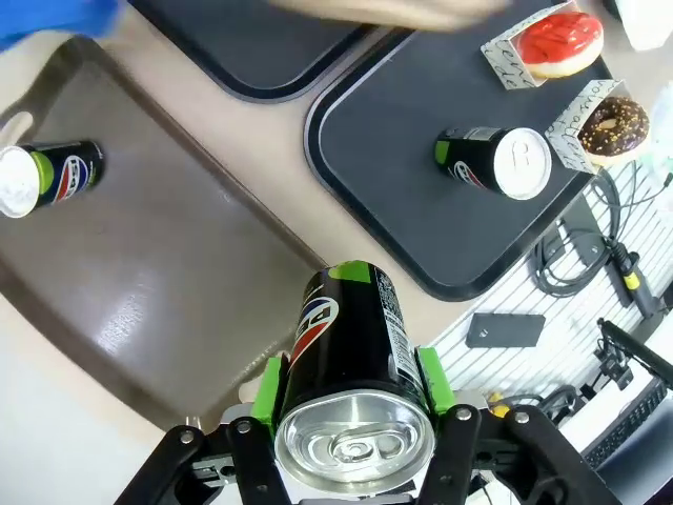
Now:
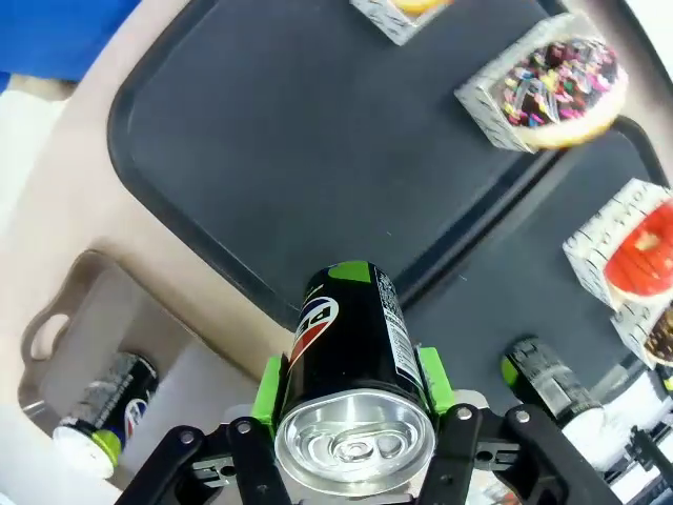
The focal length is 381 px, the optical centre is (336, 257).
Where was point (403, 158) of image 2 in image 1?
out of view
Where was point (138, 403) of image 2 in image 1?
[79, 162]
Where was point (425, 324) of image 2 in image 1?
[357, 99]
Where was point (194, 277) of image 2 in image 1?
[153, 57]
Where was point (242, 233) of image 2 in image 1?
[200, 16]
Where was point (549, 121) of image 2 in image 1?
out of view
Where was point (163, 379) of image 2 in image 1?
[108, 170]
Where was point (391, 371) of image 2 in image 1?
on the gripper
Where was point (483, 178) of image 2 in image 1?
out of view
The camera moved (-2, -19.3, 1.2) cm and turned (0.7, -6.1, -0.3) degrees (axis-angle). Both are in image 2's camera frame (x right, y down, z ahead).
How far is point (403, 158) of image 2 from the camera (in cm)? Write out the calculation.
In image 1: out of view, so can't triangulate
Depth: about 26.2 cm
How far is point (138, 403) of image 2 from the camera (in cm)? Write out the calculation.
In image 1: (79, 162)
Lens distortion: too large to triangulate
Depth: about 26.6 cm
